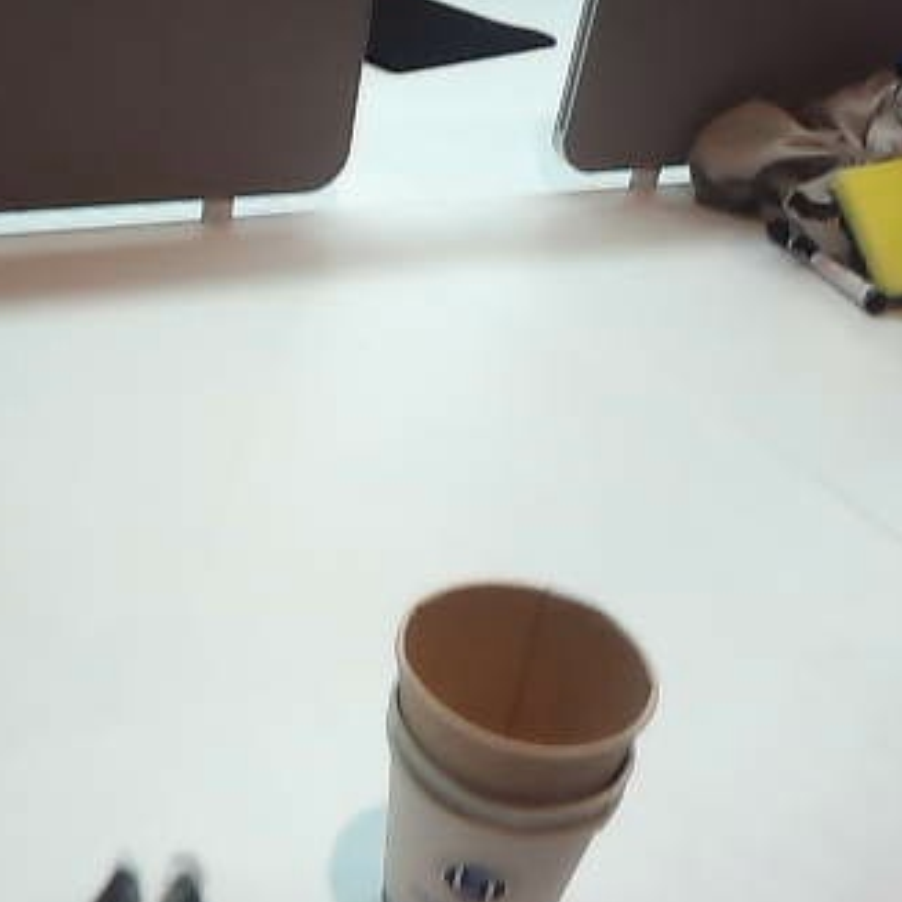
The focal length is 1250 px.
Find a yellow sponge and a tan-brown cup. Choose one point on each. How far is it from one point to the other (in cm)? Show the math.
Yellow sponge: pixel (895, 202), depth ≈ 92.6 cm
Tan-brown cup: pixel (528, 693), depth ≈ 40.8 cm
Difference across the image ≈ 45.0 cm
Depth difference = 92.6 − 40.8 = 51.8 cm
Total distance = √(difference across the image² + depth difference²) = √(45.0² + 51.8²) = 68.6 cm
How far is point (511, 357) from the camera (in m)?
0.80
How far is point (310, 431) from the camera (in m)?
0.70
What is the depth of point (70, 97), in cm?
83.5
